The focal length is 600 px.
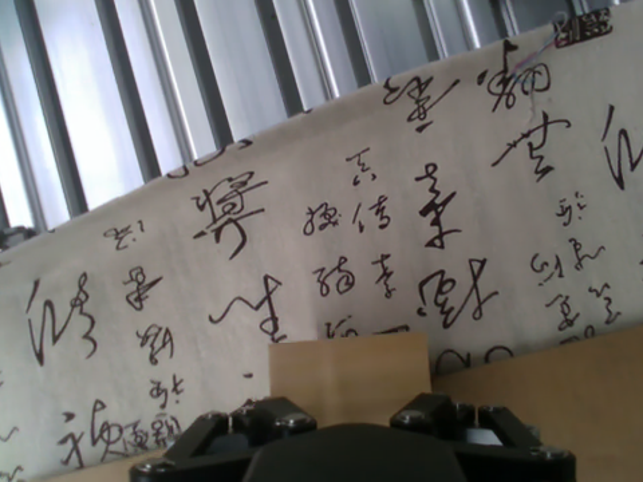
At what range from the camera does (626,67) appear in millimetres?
308

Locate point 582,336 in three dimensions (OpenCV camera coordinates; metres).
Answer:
(0.135, 0.050, 0.306)

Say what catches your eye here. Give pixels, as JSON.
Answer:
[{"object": "block", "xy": [350, 359]}]

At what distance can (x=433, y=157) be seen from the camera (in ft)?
1.024

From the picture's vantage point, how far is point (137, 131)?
321 mm

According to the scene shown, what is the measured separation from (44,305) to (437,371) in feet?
0.659

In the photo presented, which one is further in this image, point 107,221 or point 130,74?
point 130,74

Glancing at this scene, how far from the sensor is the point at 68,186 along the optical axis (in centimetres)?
32.1

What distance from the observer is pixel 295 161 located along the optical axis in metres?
0.309

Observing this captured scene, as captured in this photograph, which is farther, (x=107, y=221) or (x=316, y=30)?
(x=316, y=30)

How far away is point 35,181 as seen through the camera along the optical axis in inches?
12.67

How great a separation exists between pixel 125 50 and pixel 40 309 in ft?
0.458

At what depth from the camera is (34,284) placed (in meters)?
0.316

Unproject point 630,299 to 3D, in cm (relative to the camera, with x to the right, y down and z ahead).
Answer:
(16.1, 3.0, 30.6)

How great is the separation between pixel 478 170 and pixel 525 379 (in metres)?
0.110

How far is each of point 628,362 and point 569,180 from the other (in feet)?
0.321

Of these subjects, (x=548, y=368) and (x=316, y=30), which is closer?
(x=548, y=368)

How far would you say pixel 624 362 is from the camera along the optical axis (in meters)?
0.299
